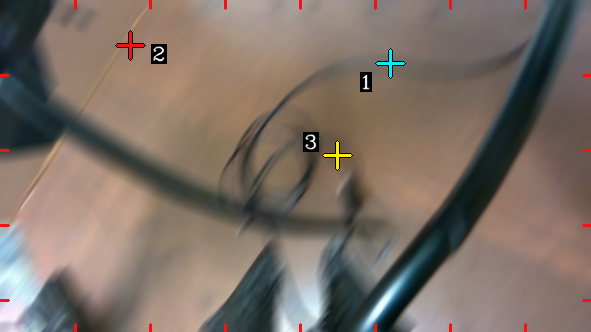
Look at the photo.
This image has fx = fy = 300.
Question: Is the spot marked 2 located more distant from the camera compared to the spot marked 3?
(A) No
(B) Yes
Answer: B

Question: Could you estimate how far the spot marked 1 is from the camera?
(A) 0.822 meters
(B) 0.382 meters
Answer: B

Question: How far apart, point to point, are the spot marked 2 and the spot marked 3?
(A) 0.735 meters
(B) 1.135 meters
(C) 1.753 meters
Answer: A

